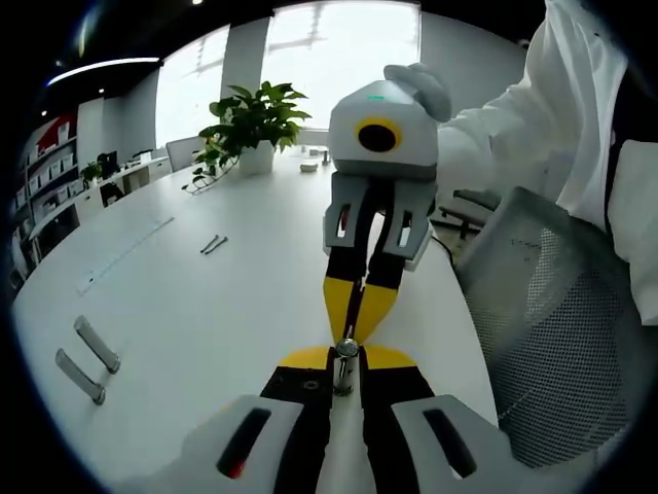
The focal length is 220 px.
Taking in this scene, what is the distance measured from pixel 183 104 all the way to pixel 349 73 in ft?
8.440

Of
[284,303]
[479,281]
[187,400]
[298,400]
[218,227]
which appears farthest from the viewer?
[218,227]

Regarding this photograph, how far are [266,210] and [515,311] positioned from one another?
0.466 meters

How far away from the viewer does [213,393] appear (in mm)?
123

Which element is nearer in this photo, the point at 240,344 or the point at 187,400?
the point at 187,400

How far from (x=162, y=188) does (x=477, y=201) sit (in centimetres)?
216.8

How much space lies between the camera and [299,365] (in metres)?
0.087

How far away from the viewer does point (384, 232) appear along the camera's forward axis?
6.02 inches

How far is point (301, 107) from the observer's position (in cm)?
199.7

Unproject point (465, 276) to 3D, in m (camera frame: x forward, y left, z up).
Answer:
(0.281, -0.178, -0.037)

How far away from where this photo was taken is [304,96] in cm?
60.1

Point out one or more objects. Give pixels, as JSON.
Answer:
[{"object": "mesh chair", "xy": [555, 329]}]

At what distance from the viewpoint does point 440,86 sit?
100 millimetres

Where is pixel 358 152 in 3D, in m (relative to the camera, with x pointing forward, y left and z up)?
(0.131, -0.010, 0.064)

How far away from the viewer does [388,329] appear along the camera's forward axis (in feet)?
0.667

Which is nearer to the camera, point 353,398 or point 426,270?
point 353,398

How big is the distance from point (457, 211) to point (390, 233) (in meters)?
1.483

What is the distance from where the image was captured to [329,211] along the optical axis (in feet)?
0.522
